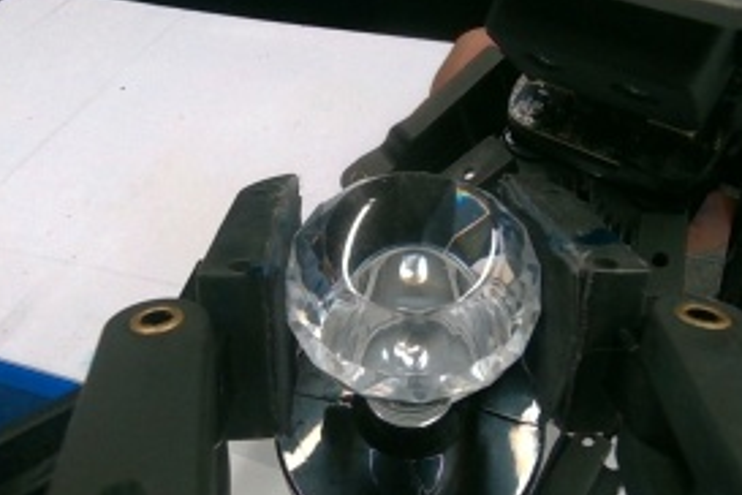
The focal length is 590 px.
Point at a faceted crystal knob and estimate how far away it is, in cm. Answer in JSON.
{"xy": [414, 270], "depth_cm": 8.6}
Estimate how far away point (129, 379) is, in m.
0.07
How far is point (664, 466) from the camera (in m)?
0.07
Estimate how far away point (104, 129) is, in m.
0.36
